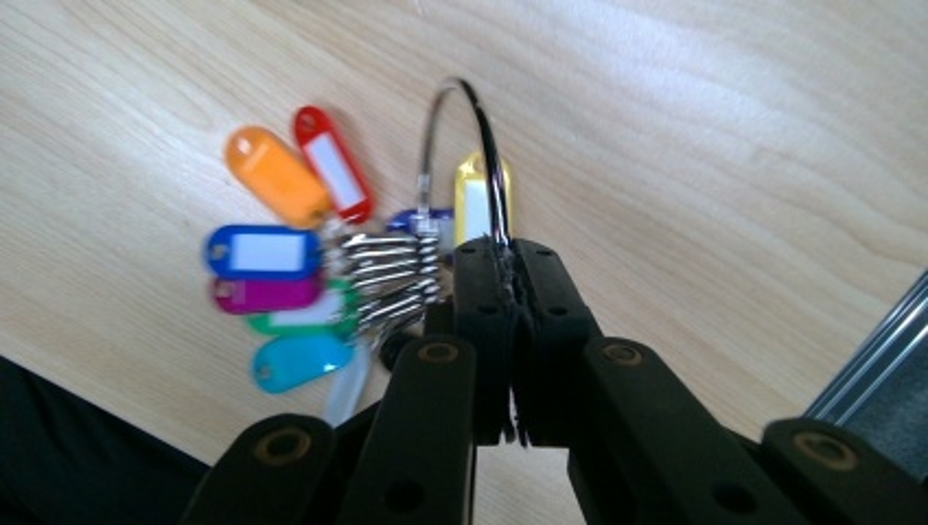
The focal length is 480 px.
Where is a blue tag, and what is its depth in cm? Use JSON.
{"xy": [298, 357], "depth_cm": 19.2}
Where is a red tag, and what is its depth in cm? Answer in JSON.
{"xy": [329, 158], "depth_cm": 17.8}
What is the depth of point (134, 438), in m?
0.242
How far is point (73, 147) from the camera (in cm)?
18.7
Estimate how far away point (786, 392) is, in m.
0.208
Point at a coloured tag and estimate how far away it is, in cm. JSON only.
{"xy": [261, 162], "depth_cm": 17.5}
